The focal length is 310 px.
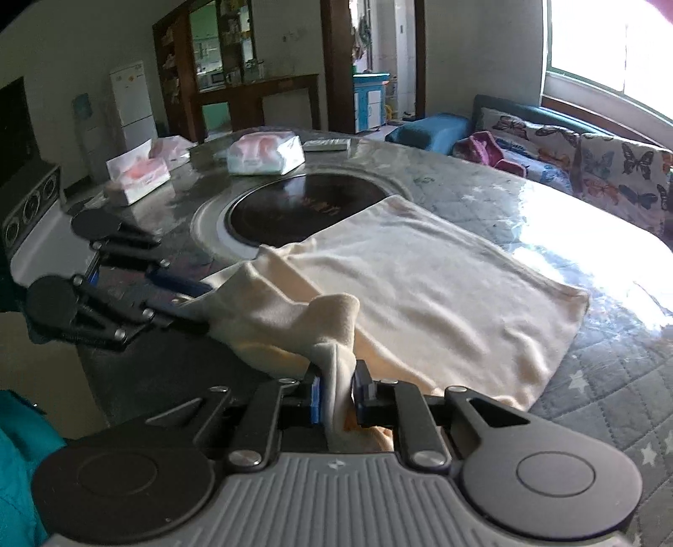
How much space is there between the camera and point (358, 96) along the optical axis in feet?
9.062

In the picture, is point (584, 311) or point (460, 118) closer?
point (584, 311)

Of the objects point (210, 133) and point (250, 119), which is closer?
point (250, 119)

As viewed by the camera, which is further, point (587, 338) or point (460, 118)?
point (460, 118)

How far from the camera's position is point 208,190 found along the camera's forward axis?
0.507 metres

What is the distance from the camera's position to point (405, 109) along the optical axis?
141.73 inches

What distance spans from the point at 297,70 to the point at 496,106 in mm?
1680

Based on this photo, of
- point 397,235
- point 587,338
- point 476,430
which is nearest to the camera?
point 476,430

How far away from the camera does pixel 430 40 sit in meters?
1.485

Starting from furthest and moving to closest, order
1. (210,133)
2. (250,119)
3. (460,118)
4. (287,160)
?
(210,133), (250,119), (460,118), (287,160)

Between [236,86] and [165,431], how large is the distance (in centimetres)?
267.6

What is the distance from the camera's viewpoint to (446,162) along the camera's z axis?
0.553 meters

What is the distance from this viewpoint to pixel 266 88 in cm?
202.0

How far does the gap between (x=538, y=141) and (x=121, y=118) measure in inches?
170.77

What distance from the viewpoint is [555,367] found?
7.64 inches

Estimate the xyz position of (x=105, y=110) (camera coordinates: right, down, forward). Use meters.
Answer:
(-3.065, -2.412, 2.739)

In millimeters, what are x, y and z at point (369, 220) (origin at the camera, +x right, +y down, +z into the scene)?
(40, -89, 377)

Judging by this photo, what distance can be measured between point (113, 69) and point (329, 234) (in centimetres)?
445.4

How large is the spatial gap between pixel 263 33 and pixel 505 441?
3.226 metres

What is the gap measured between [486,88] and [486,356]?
2001 millimetres

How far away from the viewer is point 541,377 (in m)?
0.190

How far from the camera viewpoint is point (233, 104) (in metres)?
2.524

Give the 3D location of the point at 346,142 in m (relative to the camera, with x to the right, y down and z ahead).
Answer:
(0.020, -0.323, 0.618)
